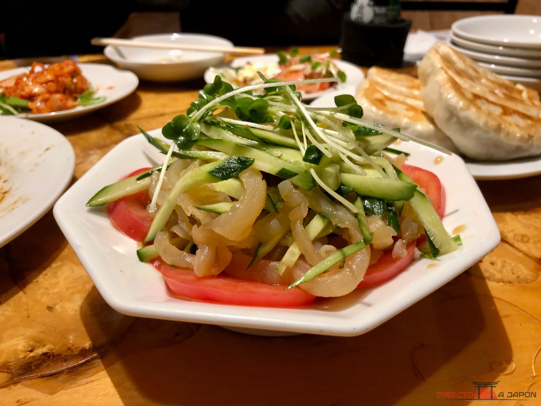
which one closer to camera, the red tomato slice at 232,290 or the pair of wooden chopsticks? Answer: the red tomato slice
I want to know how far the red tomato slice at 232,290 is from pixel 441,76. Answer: around 19.3 cm
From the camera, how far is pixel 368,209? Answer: around 19.9 cm
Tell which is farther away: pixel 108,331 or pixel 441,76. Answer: pixel 441,76
